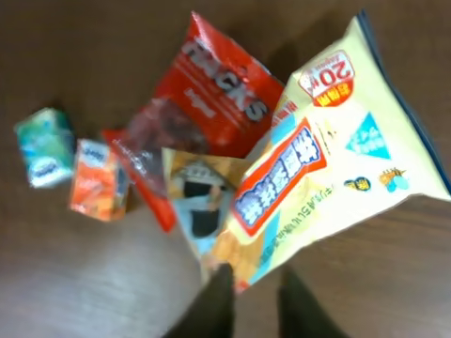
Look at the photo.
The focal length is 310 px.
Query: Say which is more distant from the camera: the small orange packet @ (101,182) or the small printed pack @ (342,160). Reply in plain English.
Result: Of the pair the small orange packet @ (101,182) and the small printed pack @ (342,160), the one farther out is the small orange packet.
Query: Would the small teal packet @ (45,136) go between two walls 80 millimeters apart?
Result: yes
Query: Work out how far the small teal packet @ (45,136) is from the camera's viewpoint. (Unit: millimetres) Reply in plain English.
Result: The small teal packet @ (45,136) is at a depth of 324 millimeters.
